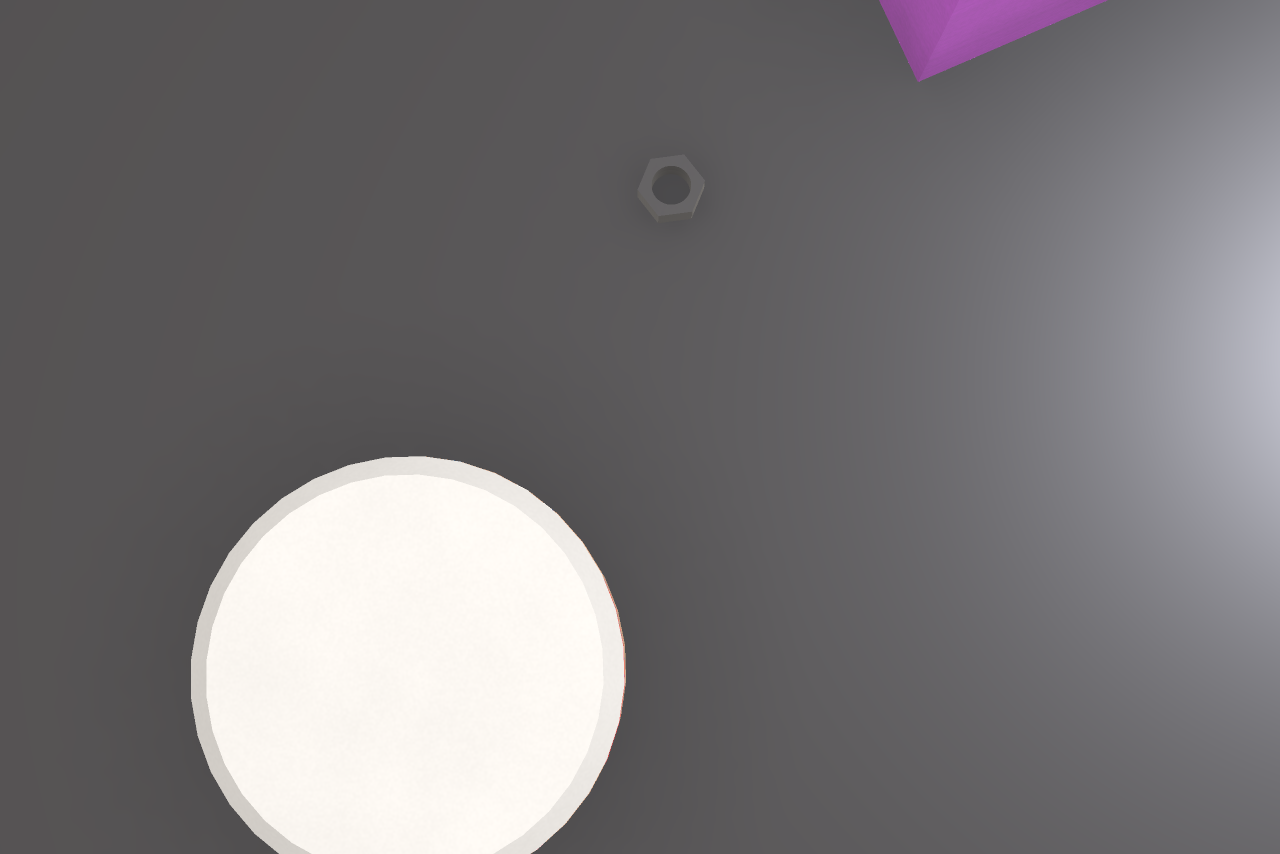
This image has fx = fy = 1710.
The can located at [408, 665] — depth? Reply in plain English.
Answer: It's 33.1cm away.
What's the depth of the nut located at [676, 168] in this frame? Reply in plain English.
Answer: Maybe 37.3cm.
Straight-line distance, the nut located at [676, 168] to the can located at [408, 665]? Reply in plain English.
Answer: Roughly 12.3cm in a straight line.
Estimate the distance from the camera to point [398, 721]. Reply in plain English.
Answer: About 33.0cm.
